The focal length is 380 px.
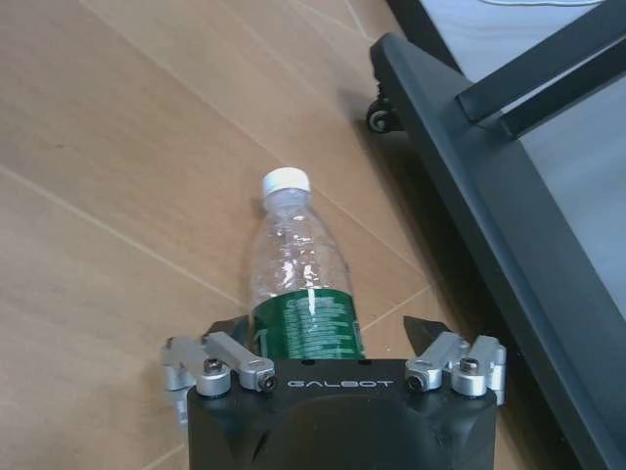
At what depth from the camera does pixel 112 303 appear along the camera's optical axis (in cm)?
18.0

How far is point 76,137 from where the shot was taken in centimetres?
20.4

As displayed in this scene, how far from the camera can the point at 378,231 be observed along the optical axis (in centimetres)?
37.7

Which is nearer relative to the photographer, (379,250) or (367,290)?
(367,290)

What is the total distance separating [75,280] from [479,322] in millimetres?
416

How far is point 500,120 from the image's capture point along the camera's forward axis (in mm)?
620

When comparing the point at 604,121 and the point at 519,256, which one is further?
the point at 604,121

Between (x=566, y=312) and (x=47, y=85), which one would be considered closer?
(x=47, y=85)

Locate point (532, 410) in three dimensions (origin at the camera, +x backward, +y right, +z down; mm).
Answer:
(-438, 260, 199)

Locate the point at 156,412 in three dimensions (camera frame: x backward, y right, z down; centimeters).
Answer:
(-17.3, -6.8, 7.9)

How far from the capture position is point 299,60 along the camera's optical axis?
425 millimetres

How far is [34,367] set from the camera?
0.492 ft

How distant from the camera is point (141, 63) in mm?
258

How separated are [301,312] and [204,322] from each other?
5.5 centimetres

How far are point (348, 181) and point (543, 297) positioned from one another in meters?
0.223

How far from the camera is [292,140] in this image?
34.5cm

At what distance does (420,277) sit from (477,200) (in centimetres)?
9.5
